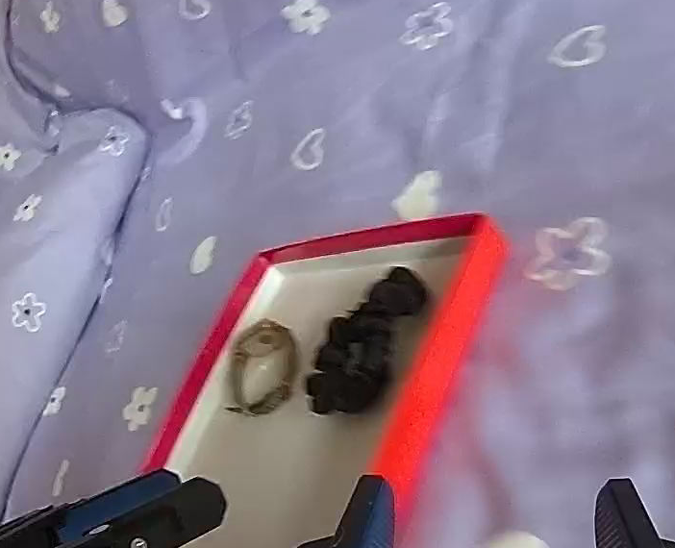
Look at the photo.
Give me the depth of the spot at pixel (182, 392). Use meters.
It's 0.403 meters away.
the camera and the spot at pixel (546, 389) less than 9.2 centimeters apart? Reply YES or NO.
NO
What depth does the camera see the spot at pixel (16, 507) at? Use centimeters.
56.0 centimeters or so.
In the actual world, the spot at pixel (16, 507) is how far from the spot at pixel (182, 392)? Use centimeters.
It's about 34.5 centimeters.
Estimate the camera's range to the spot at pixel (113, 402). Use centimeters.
Roughly 53.1 centimeters from the viewpoint.
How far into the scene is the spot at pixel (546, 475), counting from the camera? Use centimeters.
I'd say 20.3 centimeters.
